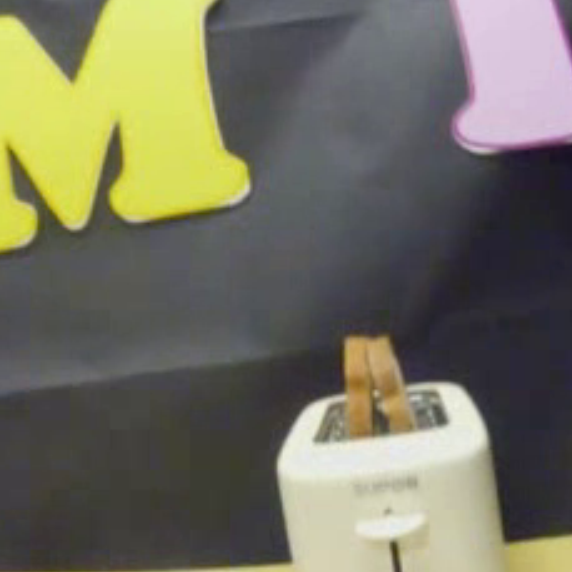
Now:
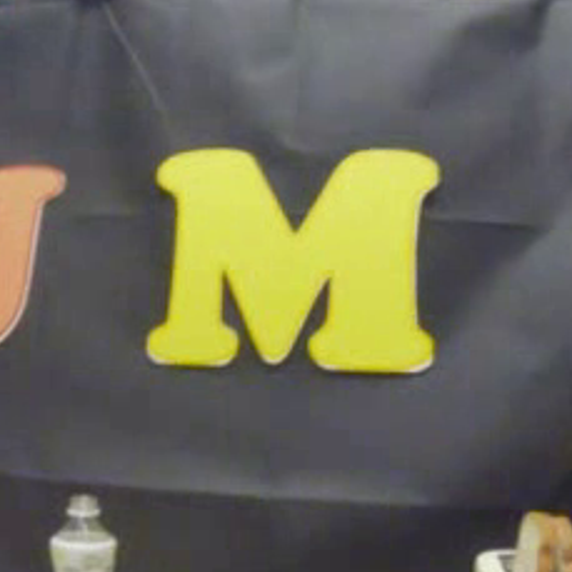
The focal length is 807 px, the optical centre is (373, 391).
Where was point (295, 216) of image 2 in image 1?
[71, 65]
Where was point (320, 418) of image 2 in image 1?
[139, 279]
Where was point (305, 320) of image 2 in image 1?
[102, 173]
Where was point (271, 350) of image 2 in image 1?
[72, 215]
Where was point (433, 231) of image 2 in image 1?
[223, 44]
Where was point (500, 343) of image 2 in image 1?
[326, 150]
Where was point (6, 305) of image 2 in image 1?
out of view
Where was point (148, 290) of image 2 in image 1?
out of view
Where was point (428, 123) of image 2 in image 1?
out of view
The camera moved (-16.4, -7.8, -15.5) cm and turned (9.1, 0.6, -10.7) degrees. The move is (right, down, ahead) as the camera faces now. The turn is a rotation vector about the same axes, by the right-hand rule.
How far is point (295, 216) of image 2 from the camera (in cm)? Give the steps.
In image 1: (71, 65)
Lens distortion: too large to triangulate
Depth ≈ 93.8 cm
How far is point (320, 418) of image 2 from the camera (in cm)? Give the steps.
In image 1: (139, 279)
Lens distortion: too large to triangulate
Depth ≈ 92.5 cm
